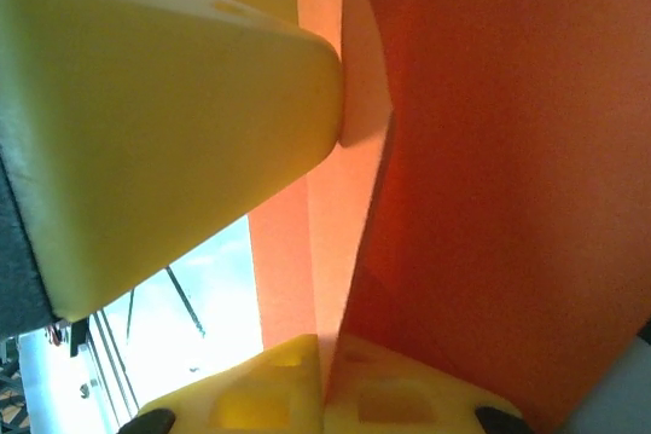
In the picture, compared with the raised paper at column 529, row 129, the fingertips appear lower.
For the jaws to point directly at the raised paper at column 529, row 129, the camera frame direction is up.
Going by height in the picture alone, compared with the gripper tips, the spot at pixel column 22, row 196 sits higher.
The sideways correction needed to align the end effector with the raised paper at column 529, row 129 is 3 centimeters to the right.
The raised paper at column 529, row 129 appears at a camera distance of 7 centimeters.
